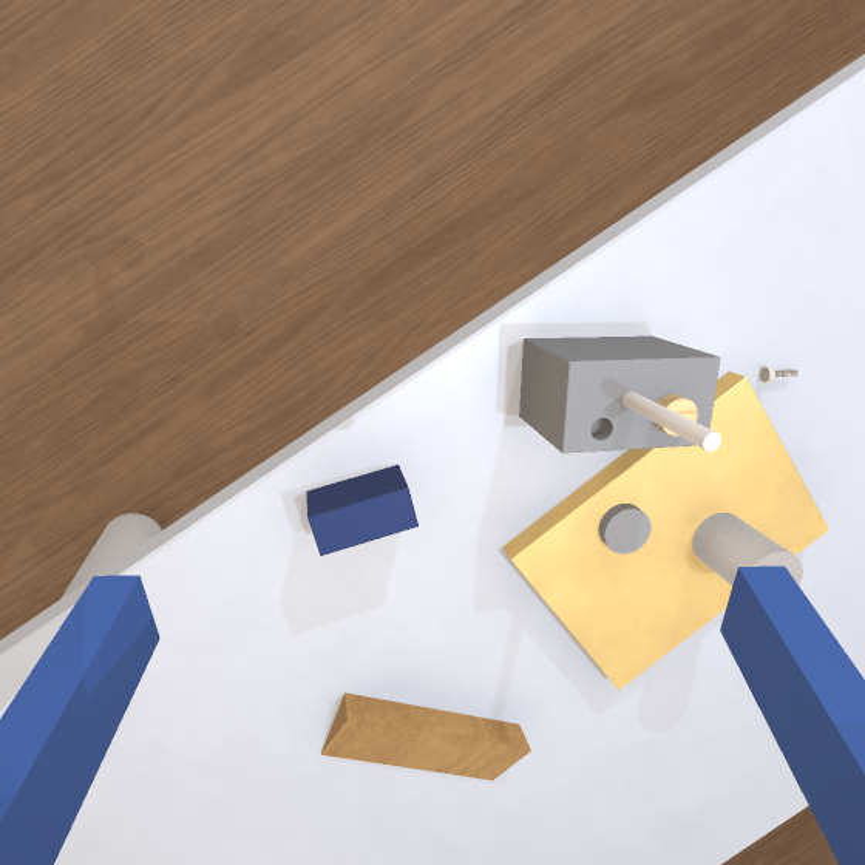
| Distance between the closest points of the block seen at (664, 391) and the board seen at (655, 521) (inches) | 0.6 |
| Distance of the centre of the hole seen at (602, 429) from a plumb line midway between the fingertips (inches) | 4.9 |
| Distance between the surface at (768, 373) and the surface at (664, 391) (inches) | 4.7 |
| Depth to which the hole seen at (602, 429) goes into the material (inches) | 0.5 |
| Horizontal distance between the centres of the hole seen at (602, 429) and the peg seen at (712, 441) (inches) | 0.8 |
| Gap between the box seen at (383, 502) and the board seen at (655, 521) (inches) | 2.8 |
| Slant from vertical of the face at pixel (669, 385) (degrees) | 89 |
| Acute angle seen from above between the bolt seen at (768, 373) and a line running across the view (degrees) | 1 |
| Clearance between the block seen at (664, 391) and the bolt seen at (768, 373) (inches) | 3.0 |
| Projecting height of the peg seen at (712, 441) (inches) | 2.6 |
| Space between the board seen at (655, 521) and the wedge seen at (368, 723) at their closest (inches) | 2.7 |
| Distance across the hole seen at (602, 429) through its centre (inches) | 0.5 |
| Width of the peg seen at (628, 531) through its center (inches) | 1.2 |
